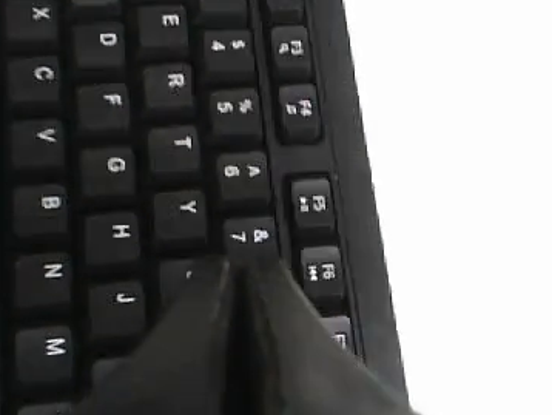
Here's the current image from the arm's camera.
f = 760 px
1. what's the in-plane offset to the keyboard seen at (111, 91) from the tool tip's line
3.4 centimeters left and 0.9 centimeters up in the gripper's frame.
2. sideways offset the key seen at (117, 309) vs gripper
3.0 centimeters left, approximately.
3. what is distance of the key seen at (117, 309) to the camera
Looks like 20.4 centimeters.
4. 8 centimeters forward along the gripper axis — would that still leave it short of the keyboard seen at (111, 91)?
yep
